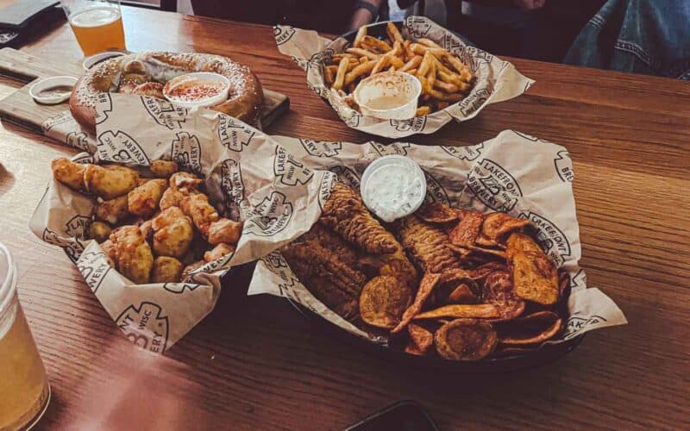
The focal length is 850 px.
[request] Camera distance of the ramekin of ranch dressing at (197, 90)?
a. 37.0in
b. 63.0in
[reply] a
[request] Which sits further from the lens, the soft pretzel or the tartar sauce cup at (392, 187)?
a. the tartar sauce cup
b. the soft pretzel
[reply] b
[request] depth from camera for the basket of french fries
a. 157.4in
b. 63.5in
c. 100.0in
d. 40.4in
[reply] d
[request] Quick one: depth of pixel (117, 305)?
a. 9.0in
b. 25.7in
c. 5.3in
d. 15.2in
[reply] b
